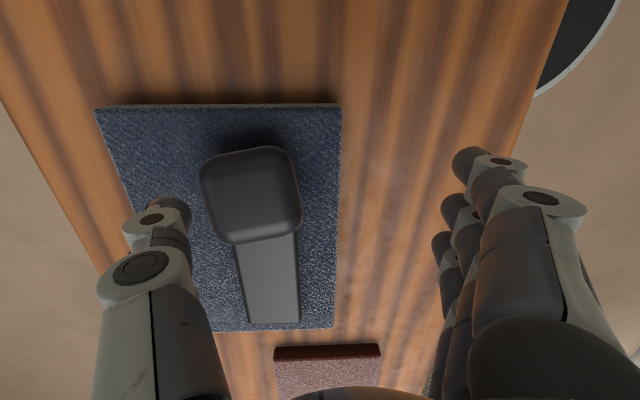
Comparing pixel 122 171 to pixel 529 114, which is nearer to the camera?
pixel 122 171

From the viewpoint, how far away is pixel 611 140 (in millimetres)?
1129

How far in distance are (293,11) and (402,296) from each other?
1.377 ft

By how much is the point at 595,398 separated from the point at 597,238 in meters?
2.07

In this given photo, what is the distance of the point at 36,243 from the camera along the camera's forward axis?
1.28 meters

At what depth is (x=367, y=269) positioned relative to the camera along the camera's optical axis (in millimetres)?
384

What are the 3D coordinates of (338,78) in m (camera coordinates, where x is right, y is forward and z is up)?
(0.019, 0.256, 0.126)

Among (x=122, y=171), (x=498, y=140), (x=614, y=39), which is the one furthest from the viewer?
(x=614, y=39)

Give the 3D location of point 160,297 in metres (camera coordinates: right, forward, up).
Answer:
(-0.052, 0.080, -0.032)

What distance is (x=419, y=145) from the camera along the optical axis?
29.3cm

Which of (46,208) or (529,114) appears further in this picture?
(46,208)

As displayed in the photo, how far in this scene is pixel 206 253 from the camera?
1.033 ft

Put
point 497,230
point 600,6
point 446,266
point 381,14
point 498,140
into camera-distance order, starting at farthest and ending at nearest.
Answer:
point 600,6 > point 498,140 > point 381,14 > point 446,266 > point 497,230

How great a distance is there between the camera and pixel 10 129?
39.83 inches

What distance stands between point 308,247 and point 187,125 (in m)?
0.19

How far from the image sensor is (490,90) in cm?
26.7

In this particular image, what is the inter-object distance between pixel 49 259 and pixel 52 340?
0.77 meters

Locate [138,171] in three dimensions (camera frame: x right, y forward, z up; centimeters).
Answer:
(-19.2, 26.0, 3.0)

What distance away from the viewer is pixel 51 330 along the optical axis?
5.249ft

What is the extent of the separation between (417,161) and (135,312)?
0.30 m

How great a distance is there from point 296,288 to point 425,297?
23.5 cm

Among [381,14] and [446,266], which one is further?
[381,14]

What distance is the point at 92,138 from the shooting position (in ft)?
0.90
